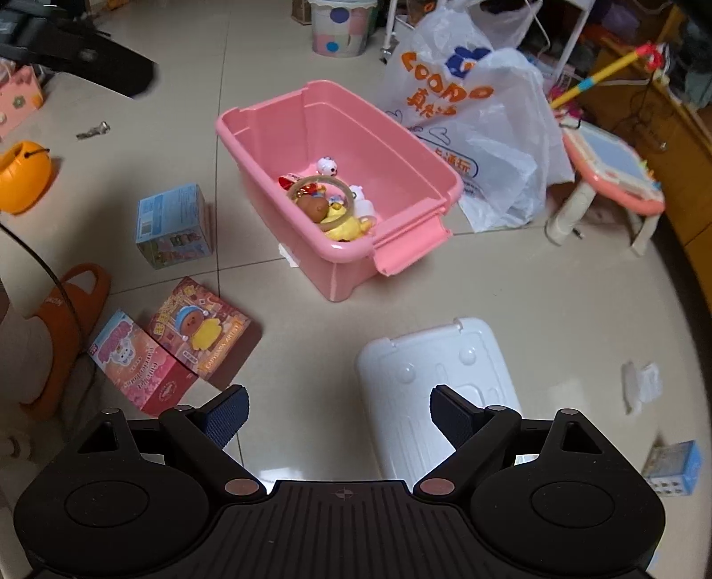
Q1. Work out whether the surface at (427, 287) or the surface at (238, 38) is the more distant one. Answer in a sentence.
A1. I'd go with the surface at (238, 38).

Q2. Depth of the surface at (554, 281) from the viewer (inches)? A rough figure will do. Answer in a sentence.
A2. The surface at (554, 281) sits about 20 inches away.

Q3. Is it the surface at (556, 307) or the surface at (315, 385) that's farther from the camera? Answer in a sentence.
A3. My answer is the surface at (556, 307).

